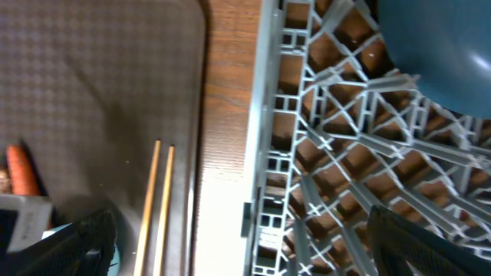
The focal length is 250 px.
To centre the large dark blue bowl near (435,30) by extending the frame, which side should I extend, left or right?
Right.
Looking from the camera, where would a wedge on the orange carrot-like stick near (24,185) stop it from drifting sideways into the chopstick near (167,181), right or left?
Right.
